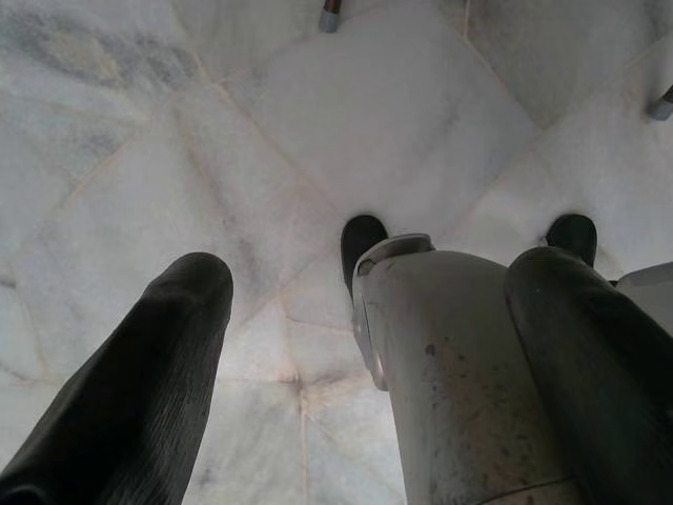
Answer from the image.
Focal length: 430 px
What's the z-distance of the spot at pixel (276,450) from the camera? [mm]
630 mm

Where along the depth axis is the spot at pixel (532,145), counting from the camera? [mm]
578 mm

For this image, determine the depth of the spot at pixel (373,282). [mm]
213 mm

At what distance from the camera does the spot at pixel (294,95) appear? [mm]
585 mm

In this picture, how far from the camera is the spot at pixel (303,96)? [mm]
585 mm

